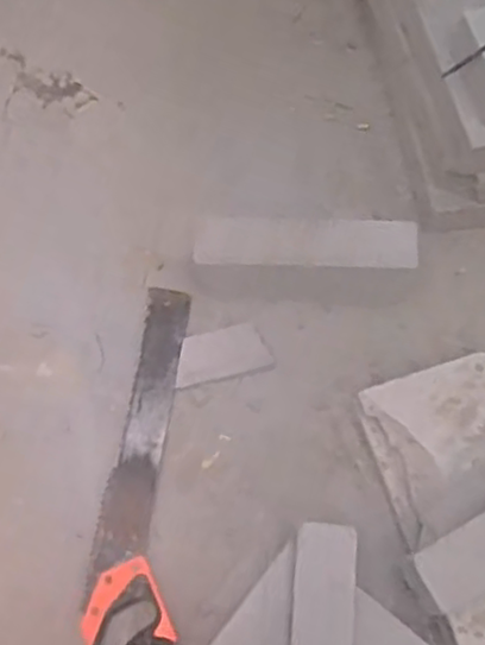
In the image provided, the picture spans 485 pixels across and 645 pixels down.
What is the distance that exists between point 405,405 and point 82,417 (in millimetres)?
456

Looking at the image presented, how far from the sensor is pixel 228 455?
1132 millimetres

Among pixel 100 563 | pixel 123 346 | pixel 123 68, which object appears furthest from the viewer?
pixel 123 68

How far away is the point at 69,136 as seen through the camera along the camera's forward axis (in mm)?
1263

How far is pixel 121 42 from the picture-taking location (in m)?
1.36

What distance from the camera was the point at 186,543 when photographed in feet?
3.52

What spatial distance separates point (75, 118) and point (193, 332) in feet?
1.33

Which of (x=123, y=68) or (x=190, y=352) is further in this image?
(x=123, y=68)

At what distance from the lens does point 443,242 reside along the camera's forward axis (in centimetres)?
124.6

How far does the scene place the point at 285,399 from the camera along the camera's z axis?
116.3cm

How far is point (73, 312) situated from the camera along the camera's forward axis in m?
1.19

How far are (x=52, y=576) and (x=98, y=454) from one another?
0.563 feet

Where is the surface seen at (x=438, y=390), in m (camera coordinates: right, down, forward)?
(0.270, 0.093, 1.099)

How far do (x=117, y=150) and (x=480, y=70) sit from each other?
556 mm

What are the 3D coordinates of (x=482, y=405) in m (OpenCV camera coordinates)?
(0.327, 0.114, 1.089)

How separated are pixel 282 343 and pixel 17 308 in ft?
1.31

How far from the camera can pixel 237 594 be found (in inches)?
40.83

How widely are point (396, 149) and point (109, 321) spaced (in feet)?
1.76

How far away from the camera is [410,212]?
1.26m

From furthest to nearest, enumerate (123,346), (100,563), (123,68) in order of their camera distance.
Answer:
(123,68) → (123,346) → (100,563)

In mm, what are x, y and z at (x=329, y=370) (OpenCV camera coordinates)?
(128, 70, 1170)

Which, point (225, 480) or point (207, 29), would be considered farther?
point (207, 29)
